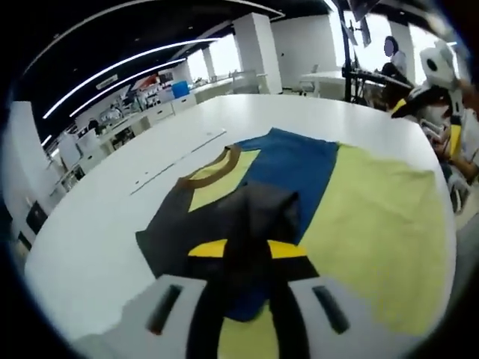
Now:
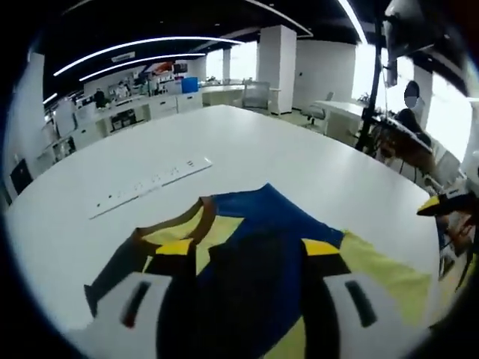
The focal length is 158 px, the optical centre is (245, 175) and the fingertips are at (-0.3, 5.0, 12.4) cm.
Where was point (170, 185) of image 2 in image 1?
[198, 149]
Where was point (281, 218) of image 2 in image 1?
[289, 143]
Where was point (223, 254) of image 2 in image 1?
[250, 172]
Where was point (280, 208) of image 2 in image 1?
[286, 138]
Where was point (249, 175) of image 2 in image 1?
[257, 129]
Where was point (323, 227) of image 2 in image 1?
[322, 142]
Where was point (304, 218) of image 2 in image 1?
[306, 140]
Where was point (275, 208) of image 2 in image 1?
[282, 139]
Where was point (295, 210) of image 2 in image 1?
[298, 137]
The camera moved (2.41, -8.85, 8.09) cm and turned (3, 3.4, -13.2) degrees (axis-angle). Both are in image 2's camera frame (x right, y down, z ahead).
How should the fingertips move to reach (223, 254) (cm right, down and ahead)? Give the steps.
Match in image 1: (250, 172)
Lens distortion: too large to triangulate
Estimated depth ≈ 17.1 cm
Right of the camera ≈ -2.7 cm
Down from the camera ≈ 9.4 cm
Offset = (right, down, depth) - fingertips = (-2.7, 9.4, 17.1) - (-0.3, 5.0, 12.4) = (-2.4, 4.4, 4.7) cm
Between the fingers? no
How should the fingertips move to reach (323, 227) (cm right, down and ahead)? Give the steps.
Match in image 1: (322, 142)
Lens distortion: too large to triangulate
Estimated depth ≈ 19.4 cm
Right of the camera ≈ 10.9 cm
Down from the camera ≈ 7.3 cm
Offset = (right, down, depth) - fingertips = (10.9, 7.3, 19.4) - (-0.3, 5.0, 12.4) = (11.2, 2.3, 7.0) cm
Between the fingers? no
